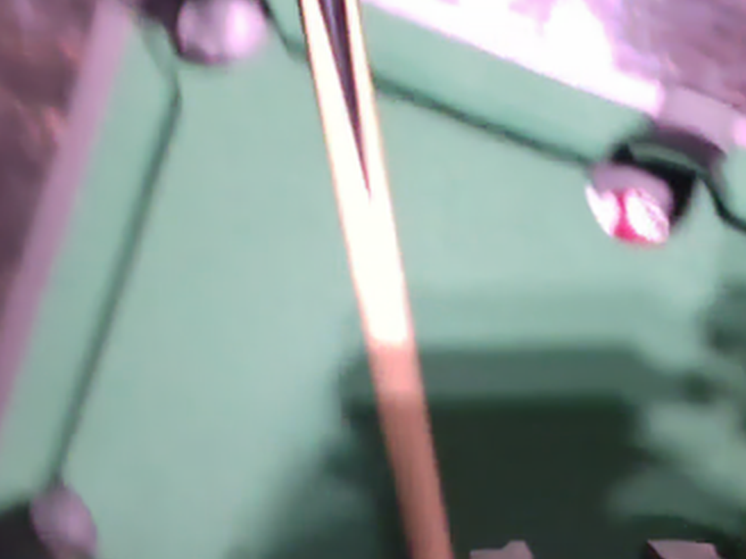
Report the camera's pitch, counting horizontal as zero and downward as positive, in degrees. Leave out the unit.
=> 85
